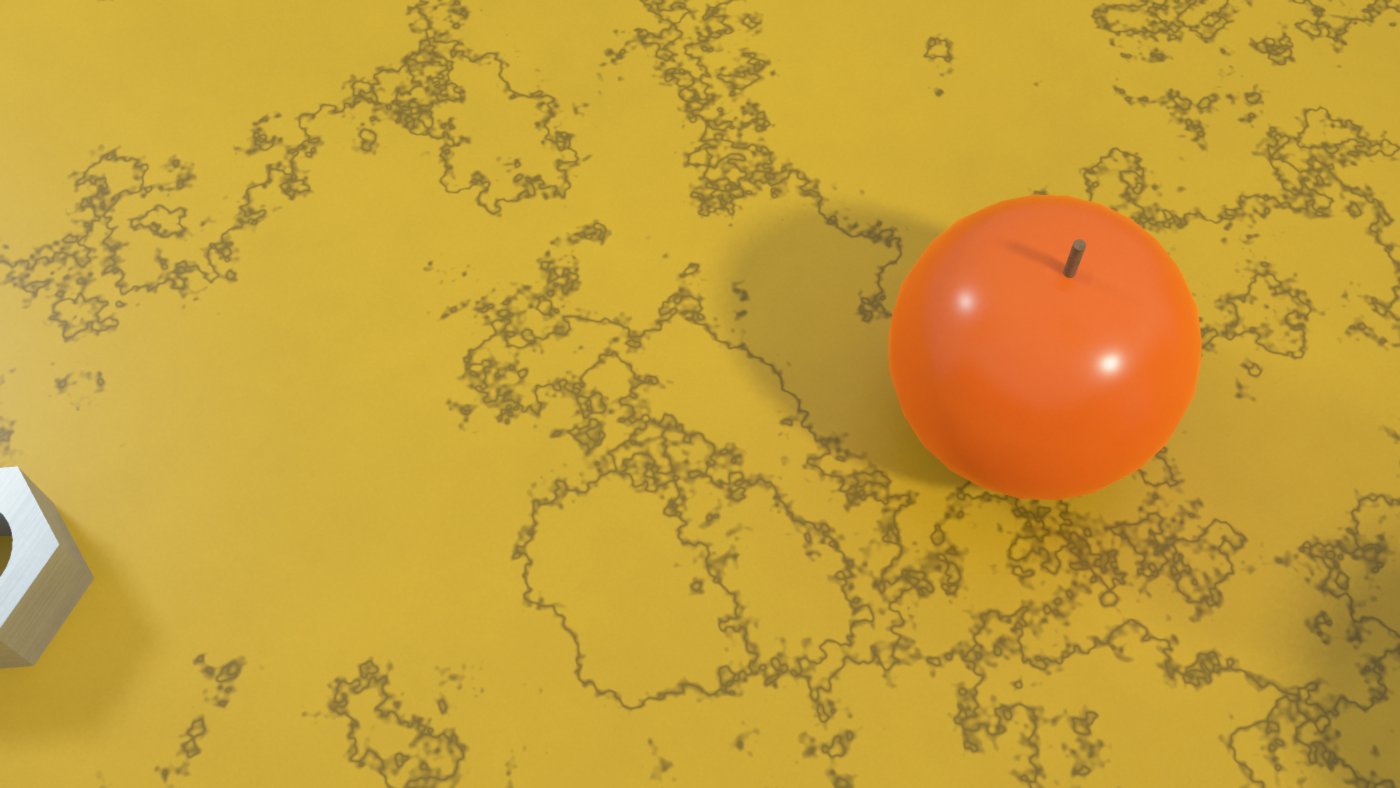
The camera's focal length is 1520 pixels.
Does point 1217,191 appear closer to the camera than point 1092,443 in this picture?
No.
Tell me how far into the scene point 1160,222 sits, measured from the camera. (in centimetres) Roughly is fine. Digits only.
38
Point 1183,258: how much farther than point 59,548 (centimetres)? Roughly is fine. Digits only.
5
